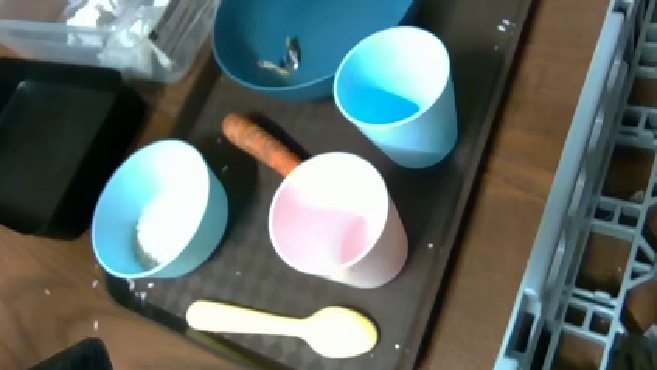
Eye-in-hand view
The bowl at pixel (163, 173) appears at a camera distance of 44.3 cm.
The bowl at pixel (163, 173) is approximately 11.6 cm in width.
